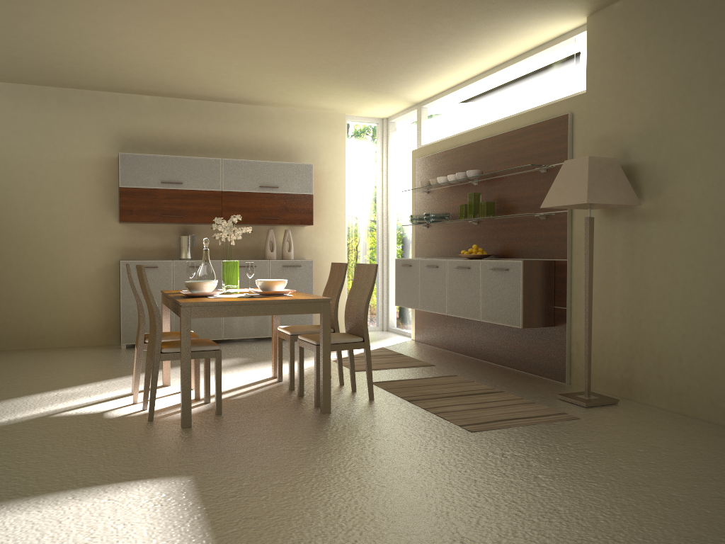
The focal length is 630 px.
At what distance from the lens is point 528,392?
494 cm

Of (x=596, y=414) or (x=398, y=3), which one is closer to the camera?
(x=596, y=414)

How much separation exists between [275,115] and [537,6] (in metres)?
4.15

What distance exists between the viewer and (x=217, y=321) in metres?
7.61

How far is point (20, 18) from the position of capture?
509 cm

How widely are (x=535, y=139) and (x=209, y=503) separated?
4.22m

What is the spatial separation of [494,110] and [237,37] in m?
2.66

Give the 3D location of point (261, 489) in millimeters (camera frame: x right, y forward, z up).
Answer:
(-468, 2910, -1009)

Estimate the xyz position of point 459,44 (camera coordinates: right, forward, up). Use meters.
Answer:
(0.89, 5.73, 2.07)

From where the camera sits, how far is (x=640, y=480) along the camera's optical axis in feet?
9.93

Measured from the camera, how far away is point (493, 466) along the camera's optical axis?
3.23 meters

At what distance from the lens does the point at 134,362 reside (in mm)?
4859

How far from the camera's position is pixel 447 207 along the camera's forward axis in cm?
705

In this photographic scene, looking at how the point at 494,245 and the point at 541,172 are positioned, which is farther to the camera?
the point at 494,245

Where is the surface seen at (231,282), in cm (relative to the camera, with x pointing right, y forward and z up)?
(-99, 478, -8)

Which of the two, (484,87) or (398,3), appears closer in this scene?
(398,3)

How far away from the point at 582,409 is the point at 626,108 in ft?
7.35

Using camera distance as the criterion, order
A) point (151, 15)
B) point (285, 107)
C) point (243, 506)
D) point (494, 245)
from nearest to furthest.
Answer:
point (243, 506), point (151, 15), point (494, 245), point (285, 107)

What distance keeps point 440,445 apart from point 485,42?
374 centimetres

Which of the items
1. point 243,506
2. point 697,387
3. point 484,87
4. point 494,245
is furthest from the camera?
point 484,87

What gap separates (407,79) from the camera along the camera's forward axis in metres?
6.86

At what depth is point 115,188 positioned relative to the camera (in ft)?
24.4

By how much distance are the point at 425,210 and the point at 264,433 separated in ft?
14.1
